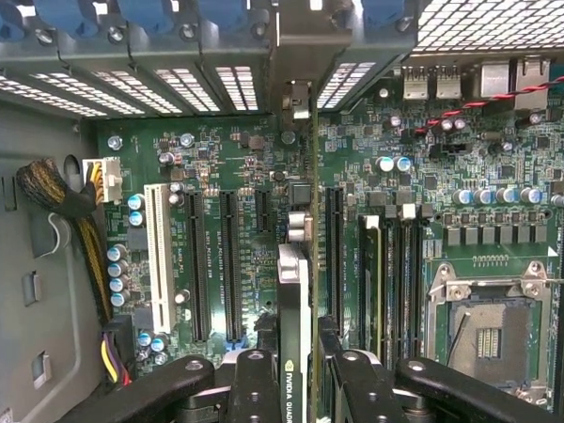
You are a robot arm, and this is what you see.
Operator: Tell me how far into the scene the green motherboard at 229,164 sits, measured from the camera.
Robot: 0.217 m.
Operator: Tell me the distance from the viewpoint to pixel 91,146.
Robot: 0.216 m.
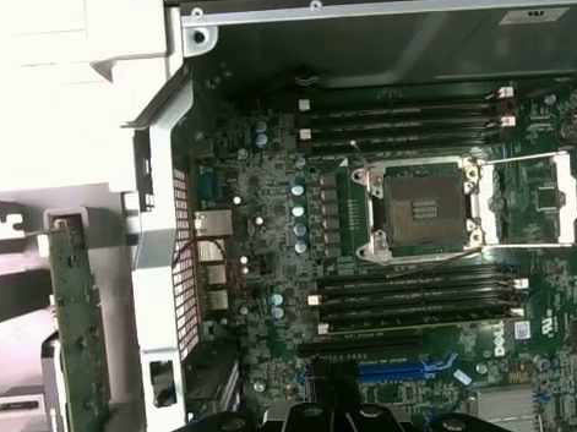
Operator: Tell me how far into the scene the open CPU socket at 426,208 sits, measured from the camera.
Robot: 0.350 m.
Operator: Tell me the distance from the viewpoint to pixel 104,361.
Robot: 0.350 m.
